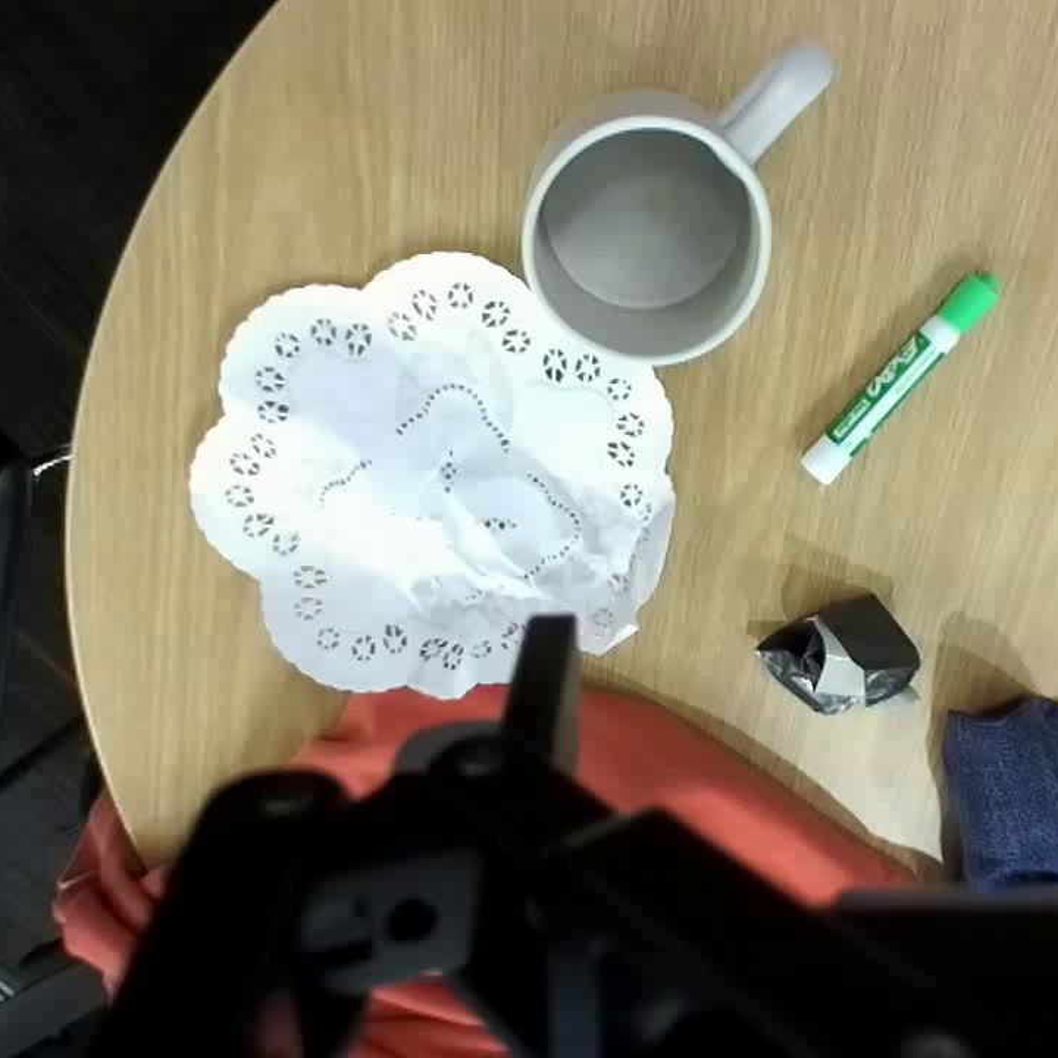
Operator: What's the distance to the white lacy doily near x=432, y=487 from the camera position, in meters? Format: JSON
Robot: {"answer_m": 0.507}
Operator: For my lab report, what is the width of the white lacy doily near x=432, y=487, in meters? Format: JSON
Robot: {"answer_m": 0.235}
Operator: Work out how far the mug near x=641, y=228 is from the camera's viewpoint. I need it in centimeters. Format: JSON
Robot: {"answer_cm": 46.5}
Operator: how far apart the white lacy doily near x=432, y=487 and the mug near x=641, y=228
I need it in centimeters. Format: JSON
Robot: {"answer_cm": 15.4}
